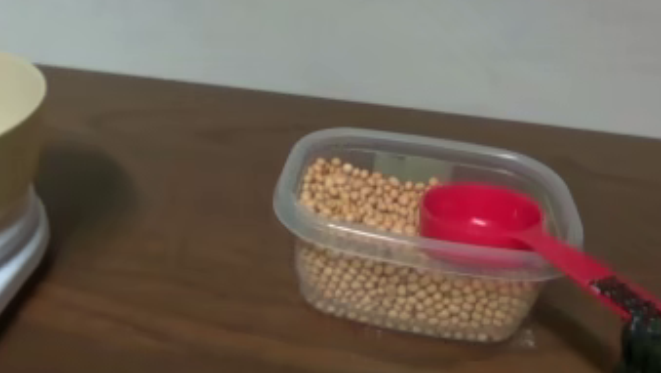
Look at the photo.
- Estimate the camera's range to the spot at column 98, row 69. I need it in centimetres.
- Roughly 63.0 centimetres.
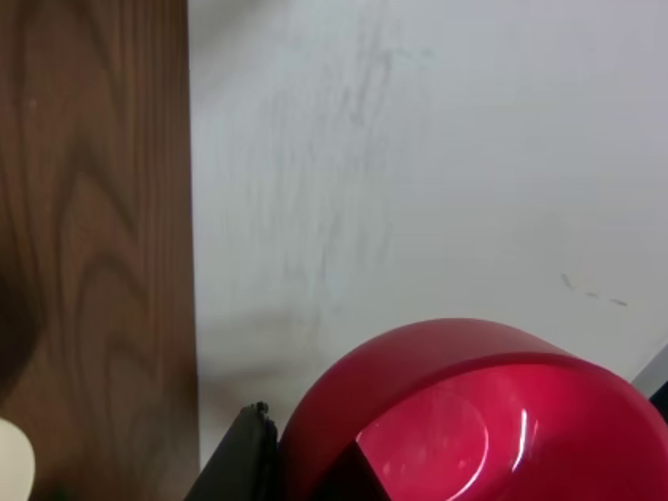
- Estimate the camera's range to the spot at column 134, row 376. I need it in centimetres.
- Roughly 50.7 centimetres.
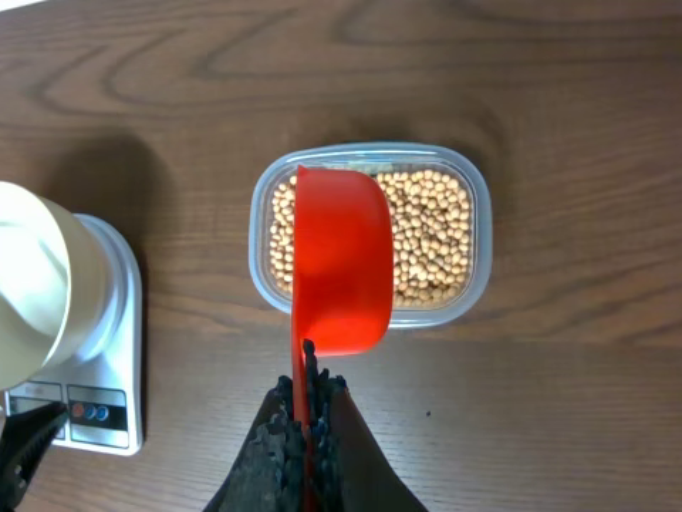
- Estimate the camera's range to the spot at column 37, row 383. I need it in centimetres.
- Roughly 42.0 centimetres.
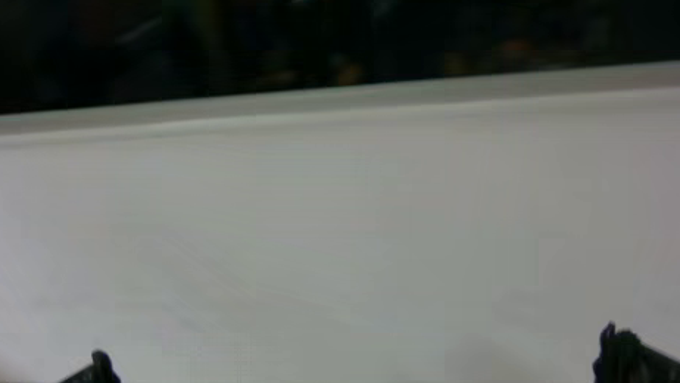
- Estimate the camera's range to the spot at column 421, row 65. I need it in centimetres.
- Roughly 58.1 centimetres.
